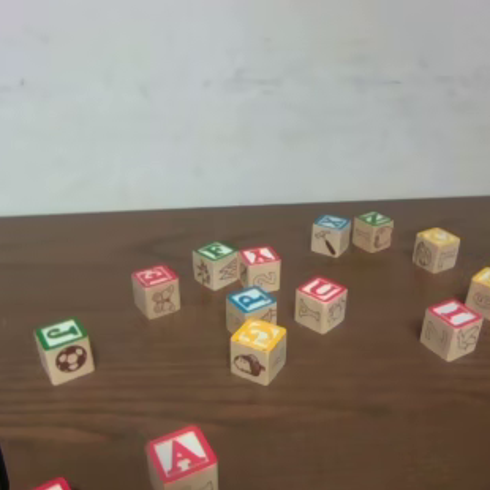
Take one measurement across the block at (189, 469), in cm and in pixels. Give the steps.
Actual size ≈ 3.4 cm
Endpoints: (153, 484), (216, 458)
Size in pixels = √((216 − 153)² + (484 − 458)²) = 68 px
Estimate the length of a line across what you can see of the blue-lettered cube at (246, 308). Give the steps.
Actual size ≈ 3.8 cm
Endpoints: (227, 313), (276, 302)
Size in pixels = √((276 − 227)² + (313 − 302)²) = 50 px
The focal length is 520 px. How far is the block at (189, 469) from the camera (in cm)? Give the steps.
Distance from the camera = focal length × actual size ÷ size in pixels = 520 × 3.4 ÷ 68 = 26.0 cm
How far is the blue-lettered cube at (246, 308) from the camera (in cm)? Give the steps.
Distance from the camera = focal length × actual size ÷ size in pixels = 520 × 3.8 ÷ 50 = 39.5 cm
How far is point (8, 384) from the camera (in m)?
0.356
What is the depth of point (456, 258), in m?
0.493
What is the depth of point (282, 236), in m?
0.557
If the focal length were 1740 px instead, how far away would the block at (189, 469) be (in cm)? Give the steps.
Distance from the camera = focal length × actual size ÷ size in pixels = 1740 × 3.4 ÷ 68 = 87.0 cm
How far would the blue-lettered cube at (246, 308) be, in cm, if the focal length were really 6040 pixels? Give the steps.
Distance from the camera = focal length × actual size ÷ size in pixels = 6040 × 3.8 ÷ 50 = 459.0 cm
